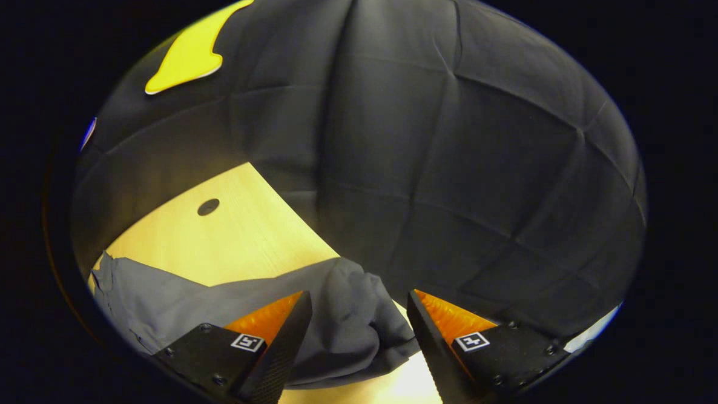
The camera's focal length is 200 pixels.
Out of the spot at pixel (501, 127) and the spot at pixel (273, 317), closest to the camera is the spot at pixel (273, 317).
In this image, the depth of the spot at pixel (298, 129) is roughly 45 centimeters.
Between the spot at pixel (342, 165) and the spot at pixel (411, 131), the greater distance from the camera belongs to the spot at pixel (342, 165).
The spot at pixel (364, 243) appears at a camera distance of 60 centimeters.
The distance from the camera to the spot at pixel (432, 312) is 9 centimeters.
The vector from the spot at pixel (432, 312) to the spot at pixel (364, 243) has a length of 51 centimeters.
